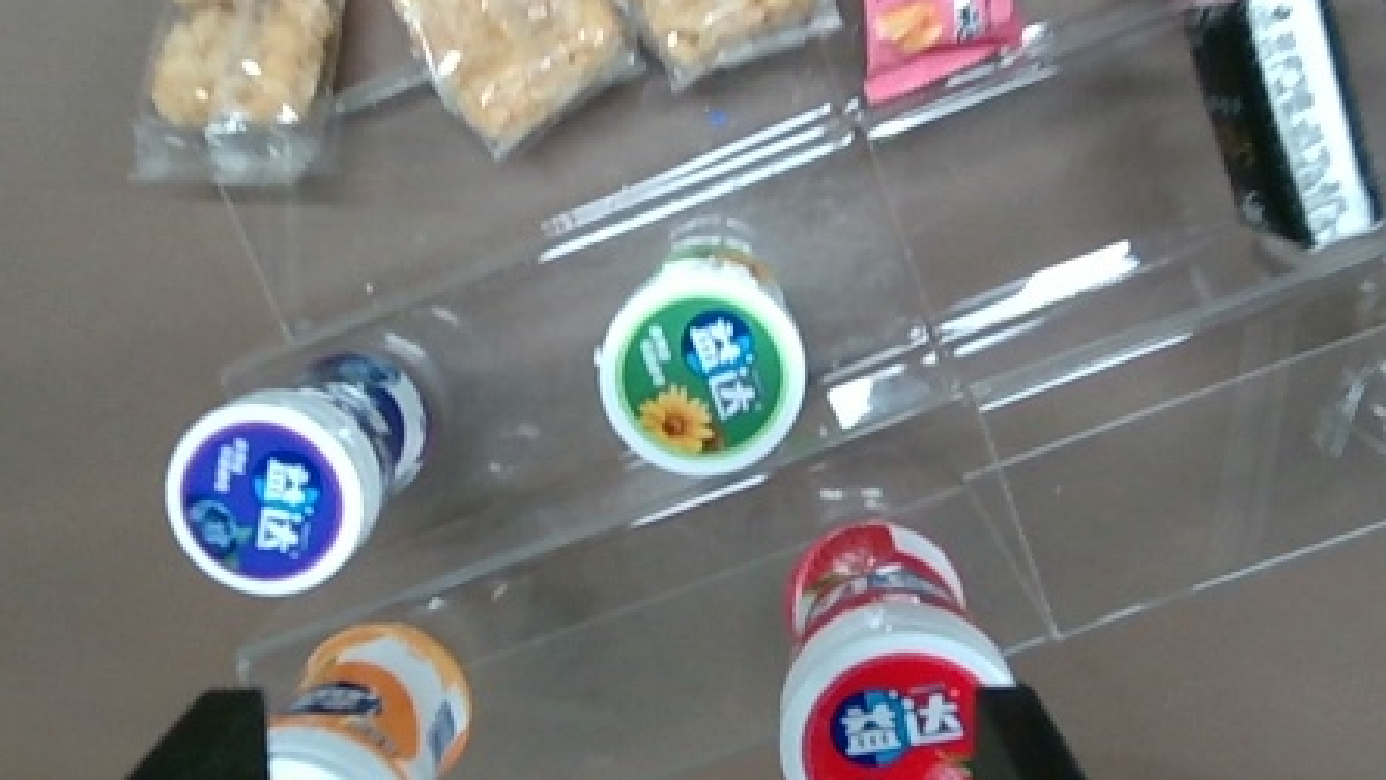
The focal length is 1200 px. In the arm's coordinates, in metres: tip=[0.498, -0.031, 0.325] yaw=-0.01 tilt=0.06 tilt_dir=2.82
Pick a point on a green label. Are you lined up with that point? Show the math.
Green label: pixel (703, 371)
Spot straight below the gripper: (710, 419)
Error right in the image ≈ -0.002 m
Error up in the image ≈ 0.013 m
Image right, in the arm's axes = (cos(yaw), sin(yaw)) = (cos(-0.01), sin(-0.01)) = (1.000, -0.010)
Image up, in the arm's axes = (-sin(yaw), cos(yaw)) = (0.010, 1.000)
Move = error right × image right + error up × image up = -0.002 × (1.000, -0.010) + 0.013 × (0.010, 1.000) = (-0.002, 0.013) m
Target = tip + move = (0.498, -0.031) + (-0.002, 0.013) = (0.496, -0.018) m
Distance to move = √((-0.002)² + 0.013²) = 0.013 m
Lined up (within 0.02 m)? 0.013 < 0.02, so yes
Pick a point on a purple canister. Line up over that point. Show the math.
Purple canister: pixel (281, 480)
Spot straight below the gripper: (710, 419)
Error right in the image ≈ -0.117 m
Error up in the image ≈ -0.015 m
Image right, in the arm's axes = (cos(yaw), sin(yaw)) = (cos(-0.01), sin(-0.01)) = (1.000, -0.010)
Image up, in the arm's axes = (-sin(yaw), cos(yaw)) = (0.010, 1.000)
Move = error right × image right + error up × image up = -0.117 × (1.000, -0.010) + (-0.015) × (0.010, 1.000) = (-0.117, -0.014) m
Target = tip + move = (0.498, -0.031) + (-0.117, -0.014) = (0.381, -0.045) m
Distance to move = √((-0.117)² + (-0.014)²) = 0.118 m
Lined up to begin with (within 0.02 m)? 0.118 ≥ 0.02, so no
